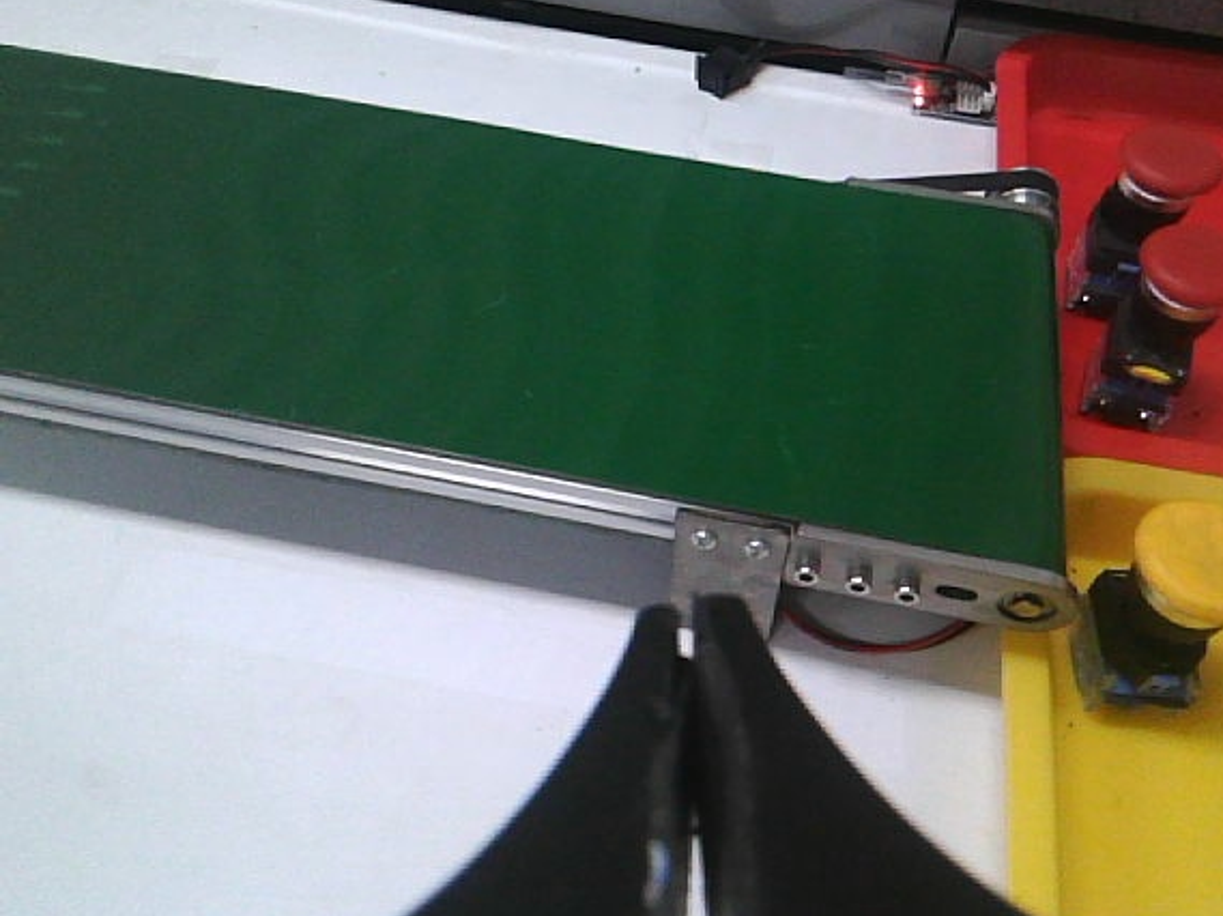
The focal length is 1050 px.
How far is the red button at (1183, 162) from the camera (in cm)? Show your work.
Actual size ≈ 3.5 cm
Endpoints: (1123, 162), (1221, 162)
Apparent size = 1221 − 1123 = 98 px
Depth = focal length × actual size / apparent size = 1050 × 3.5 / 98 = 37.5 cm
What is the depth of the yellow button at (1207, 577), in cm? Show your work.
Actual size ≈ 3.5 cm
Endpoints: (1207, 504), (1207, 626)
Apparent size = 626 − 504 = 122 px
Depth = focal length × actual size / apparent size = 1050 × 3.5 / 122 = 30.1 cm
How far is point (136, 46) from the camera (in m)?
0.54
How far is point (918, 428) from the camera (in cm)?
32.3
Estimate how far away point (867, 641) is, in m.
0.35
